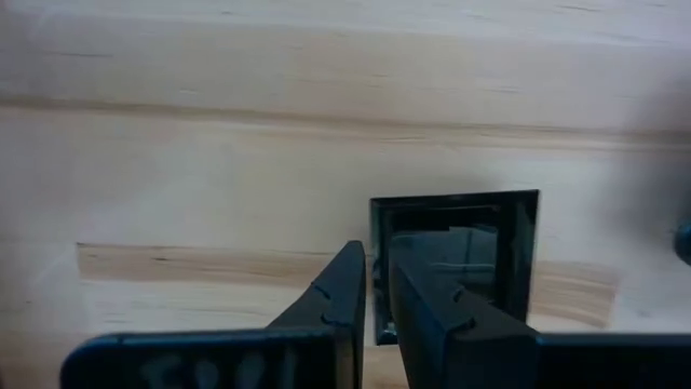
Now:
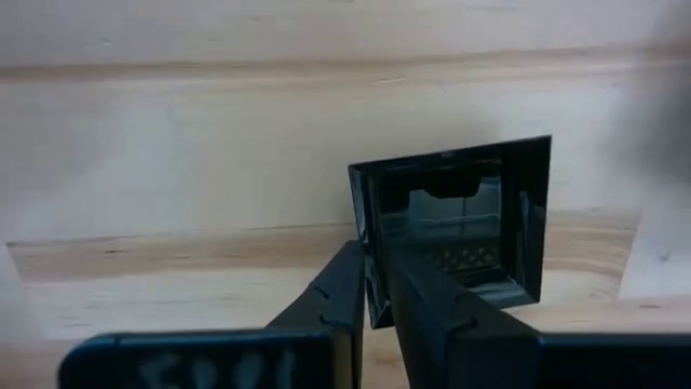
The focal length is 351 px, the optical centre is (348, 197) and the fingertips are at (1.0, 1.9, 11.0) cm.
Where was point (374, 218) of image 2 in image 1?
[387, 245]
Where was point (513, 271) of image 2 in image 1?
[504, 305]
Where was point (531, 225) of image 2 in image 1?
[520, 266]
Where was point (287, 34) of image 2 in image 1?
[330, 95]
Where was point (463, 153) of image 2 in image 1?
[466, 198]
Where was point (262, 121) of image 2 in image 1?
[301, 161]
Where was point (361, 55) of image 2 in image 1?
[388, 117]
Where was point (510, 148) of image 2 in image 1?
[505, 197]
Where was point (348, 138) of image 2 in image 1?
[370, 180]
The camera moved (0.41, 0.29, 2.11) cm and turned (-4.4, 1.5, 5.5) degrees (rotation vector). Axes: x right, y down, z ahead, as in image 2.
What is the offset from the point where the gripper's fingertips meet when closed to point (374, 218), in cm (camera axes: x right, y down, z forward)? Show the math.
Match in image 1: (387, 245)
Lens distortion: small
Without the rotation = (387, 245) rotated by (4.4, -1.5, -5.5) degrees = (381, 214)
Shift in x = 381 - 374 = 7 px, too small to triangulate
Depth by eye ~ 11.4 cm
Right of the camera = (x - centre x) * depth / focal length = (374 - 348) * 11.4 / 351 = 0.8 cm
Down from the camera = (y - centre y) * depth / focal length = (218 - 197) * 11.4 / 351 = 0.7 cm
From the fingertips = (right, down, depth) - fingertips = (0.8, 0.7, 11.4) - (1.0, 1.9, 11.0) = (-0.2, -1.2, 0.4) cm
Between the fingers? maybe
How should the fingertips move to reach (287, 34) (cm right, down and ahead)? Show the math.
Match in image 1: (330, 95)
Lens distortion: small
Without the rotation = (330, 95) rotated by (4.4, -1.5, -5.5) degrees = (309, 68)
Shift in y = 68 - 34 = 34 px
Pixels from centre = 68 - 197 = -129 px
Depth = (focal length * move down - pixels from centre * move ahead) / shift = (351 * 0.29 - (-129) * 2.11) / 34 = (101.79 - (-272.19)) / 34 = 373.98 / 34 = 11.0 cm
Right of the camera = (x - centre x) * depth / focal length = (287 - 348) * 11.0 / 351 = -1.9 cm
Down from the camera = (y - centre y) * depth / focal length = (34 - 197) * 11.0 / 351 = -5.1 cm
From the fingertips = (right, down, depth) - fingertips = (-1.9, -5.1, 11.0) - (1.0, 1.9, 11.0) = (-2.9, -7.0, 0.0) cm
Between the fingers? no
